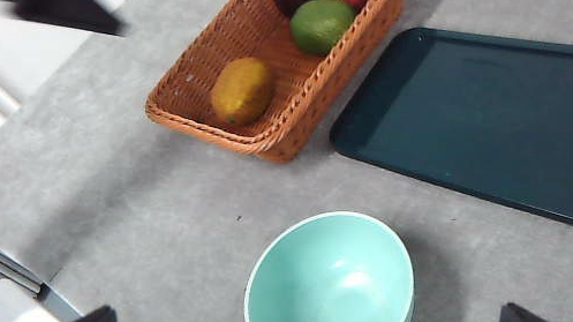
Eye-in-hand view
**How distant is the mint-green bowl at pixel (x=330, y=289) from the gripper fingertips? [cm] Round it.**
28

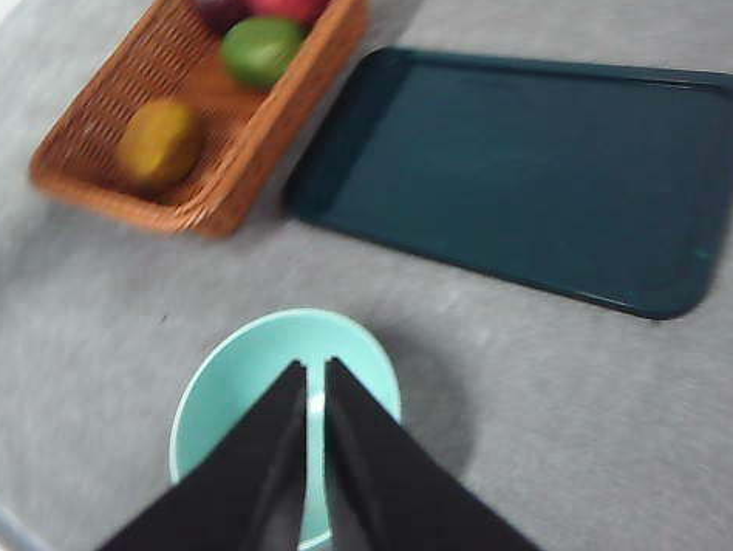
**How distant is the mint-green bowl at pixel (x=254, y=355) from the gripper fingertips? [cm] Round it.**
26

